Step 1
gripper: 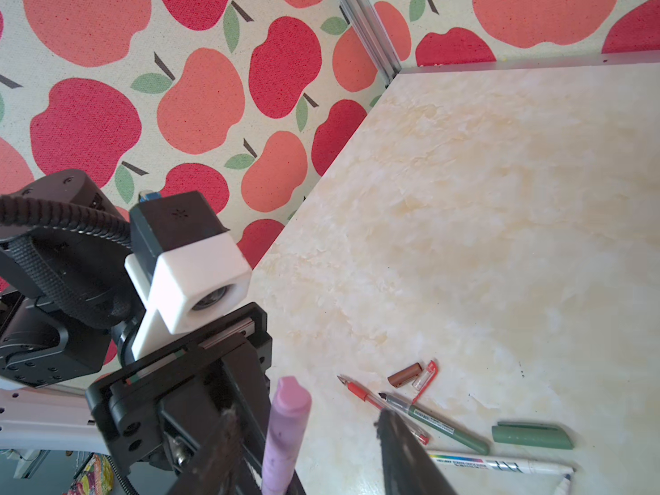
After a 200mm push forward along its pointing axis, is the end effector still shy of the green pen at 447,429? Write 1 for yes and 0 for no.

0

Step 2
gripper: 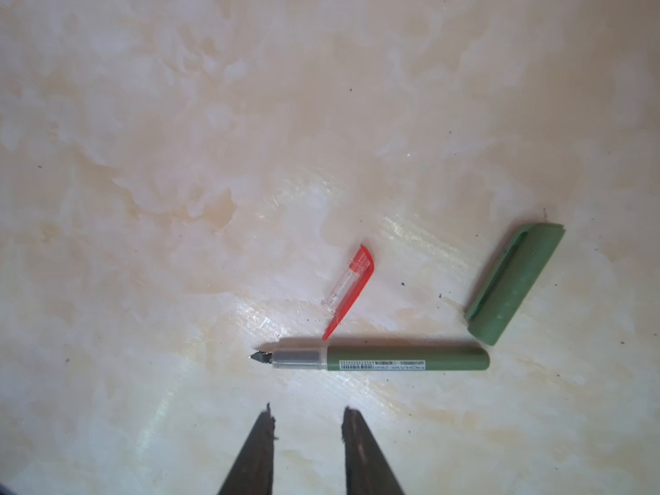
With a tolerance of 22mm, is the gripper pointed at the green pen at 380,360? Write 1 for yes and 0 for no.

0

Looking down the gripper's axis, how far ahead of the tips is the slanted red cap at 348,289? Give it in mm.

Approx. 73mm

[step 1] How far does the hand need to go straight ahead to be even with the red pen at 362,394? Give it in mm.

Approx. 207mm

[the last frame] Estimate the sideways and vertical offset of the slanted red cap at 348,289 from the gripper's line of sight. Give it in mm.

Right 24mm; up 1mm

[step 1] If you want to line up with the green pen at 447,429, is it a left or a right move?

Right

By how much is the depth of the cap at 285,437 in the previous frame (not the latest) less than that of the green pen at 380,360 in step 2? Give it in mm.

57mm

